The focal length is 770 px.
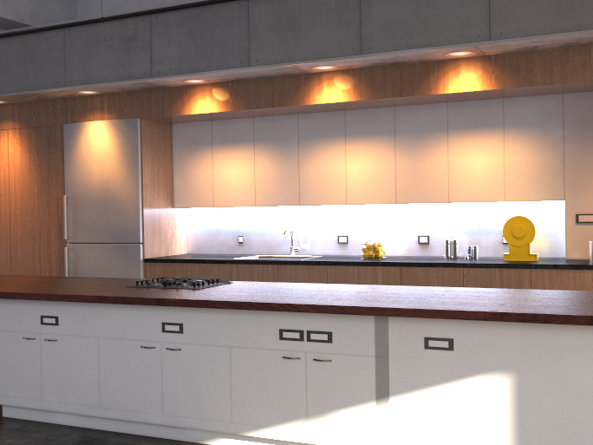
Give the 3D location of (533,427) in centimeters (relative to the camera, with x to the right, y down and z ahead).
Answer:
(125, 108, 409)

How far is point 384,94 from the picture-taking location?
6.56 meters

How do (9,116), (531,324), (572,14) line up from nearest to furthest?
(531,324), (572,14), (9,116)

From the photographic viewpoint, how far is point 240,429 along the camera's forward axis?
480cm

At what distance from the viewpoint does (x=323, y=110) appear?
7.27m

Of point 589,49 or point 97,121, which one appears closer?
point 589,49

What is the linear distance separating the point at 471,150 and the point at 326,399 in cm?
313

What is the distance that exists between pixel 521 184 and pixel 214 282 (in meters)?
2.80

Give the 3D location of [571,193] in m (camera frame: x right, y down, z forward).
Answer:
(2.30, -0.25, 6.49)

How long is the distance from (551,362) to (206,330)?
2.08 meters

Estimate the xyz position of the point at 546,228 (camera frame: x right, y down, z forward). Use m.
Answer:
(2.19, 0.05, 6.80)

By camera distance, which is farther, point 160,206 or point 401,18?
point 160,206

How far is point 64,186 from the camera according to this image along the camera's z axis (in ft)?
26.2

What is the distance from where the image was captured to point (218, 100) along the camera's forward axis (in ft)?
23.7

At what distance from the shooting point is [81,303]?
5289 mm

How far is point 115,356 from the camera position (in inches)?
204

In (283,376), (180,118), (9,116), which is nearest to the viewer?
(283,376)

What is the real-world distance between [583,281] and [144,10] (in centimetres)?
436

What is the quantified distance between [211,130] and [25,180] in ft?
7.02

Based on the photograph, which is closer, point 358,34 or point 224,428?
point 224,428

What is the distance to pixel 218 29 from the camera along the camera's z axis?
6.64 m

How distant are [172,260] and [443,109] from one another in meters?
2.93

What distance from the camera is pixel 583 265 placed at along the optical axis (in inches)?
234
